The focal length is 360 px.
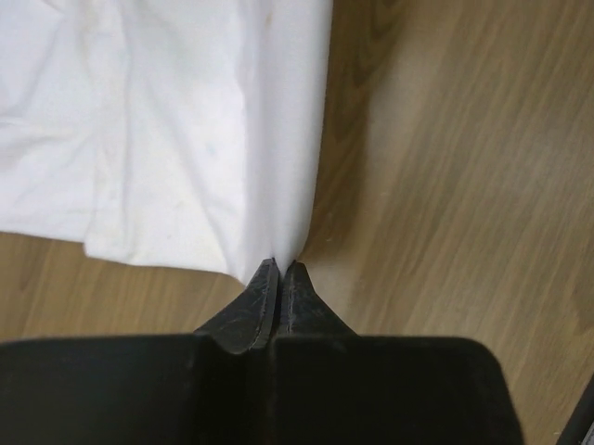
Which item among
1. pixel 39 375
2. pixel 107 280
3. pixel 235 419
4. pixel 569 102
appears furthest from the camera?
pixel 107 280

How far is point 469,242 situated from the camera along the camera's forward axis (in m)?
0.215

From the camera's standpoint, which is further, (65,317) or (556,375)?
(65,317)

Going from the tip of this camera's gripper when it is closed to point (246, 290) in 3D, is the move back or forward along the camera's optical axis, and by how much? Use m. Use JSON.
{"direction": "back", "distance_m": 0.043}

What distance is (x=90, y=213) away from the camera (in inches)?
11.03

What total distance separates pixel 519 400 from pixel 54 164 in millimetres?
360

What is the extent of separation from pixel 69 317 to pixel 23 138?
0.147 m

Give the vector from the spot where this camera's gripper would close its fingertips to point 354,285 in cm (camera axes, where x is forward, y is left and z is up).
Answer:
(8.4, -4.1, -2.1)

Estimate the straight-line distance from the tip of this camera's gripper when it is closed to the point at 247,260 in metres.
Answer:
0.098

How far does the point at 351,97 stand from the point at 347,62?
2.3cm

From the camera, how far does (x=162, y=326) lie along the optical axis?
272 millimetres

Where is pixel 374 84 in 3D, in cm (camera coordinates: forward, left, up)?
(22.6, -4.7, 8.9)

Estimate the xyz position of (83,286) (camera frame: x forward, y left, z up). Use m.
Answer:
(0.289, 0.173, -0.047)

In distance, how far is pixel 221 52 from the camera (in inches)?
9.56

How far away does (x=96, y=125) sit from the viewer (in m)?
0.275

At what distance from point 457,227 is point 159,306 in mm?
216

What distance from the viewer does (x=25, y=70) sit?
0.279 m

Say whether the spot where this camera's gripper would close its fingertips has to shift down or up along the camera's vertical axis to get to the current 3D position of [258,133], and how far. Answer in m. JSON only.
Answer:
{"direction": "up", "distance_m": 0.075}

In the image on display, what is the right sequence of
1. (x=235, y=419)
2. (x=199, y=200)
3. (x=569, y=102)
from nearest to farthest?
(x=235, y=419)
(x=569, y=102)
(x=199, y=200)

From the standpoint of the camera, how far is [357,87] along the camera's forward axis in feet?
0.749

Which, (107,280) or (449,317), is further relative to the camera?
(107,280)

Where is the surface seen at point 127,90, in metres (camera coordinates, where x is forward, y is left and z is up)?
(0.270, 0.129, 0.103)

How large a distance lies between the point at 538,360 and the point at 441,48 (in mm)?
191

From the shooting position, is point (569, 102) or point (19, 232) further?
point (19, 232)

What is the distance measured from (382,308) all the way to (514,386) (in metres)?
0.087

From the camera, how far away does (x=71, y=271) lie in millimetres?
292

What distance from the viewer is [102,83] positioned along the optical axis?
27.3 centimetres
